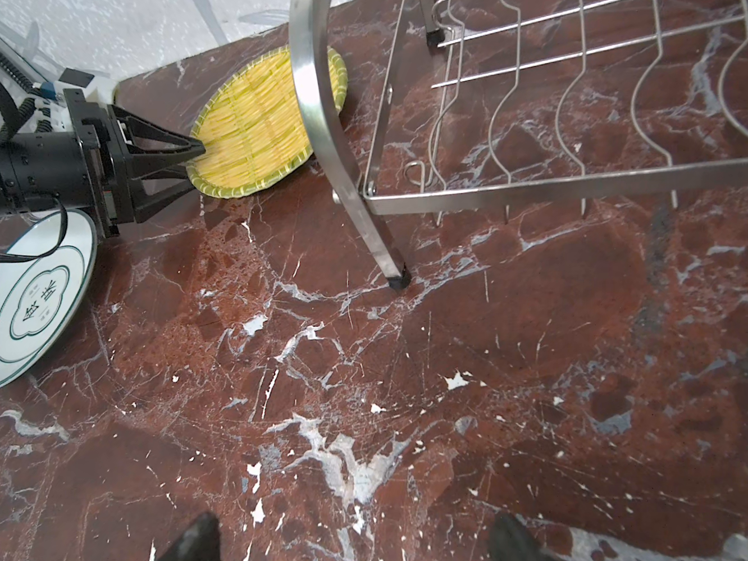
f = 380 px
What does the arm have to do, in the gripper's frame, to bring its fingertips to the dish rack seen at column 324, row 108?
Left by 8 millimetres, up by 88 millimetres and forward by 116 millimetres
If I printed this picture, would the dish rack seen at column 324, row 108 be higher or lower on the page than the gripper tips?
Higher
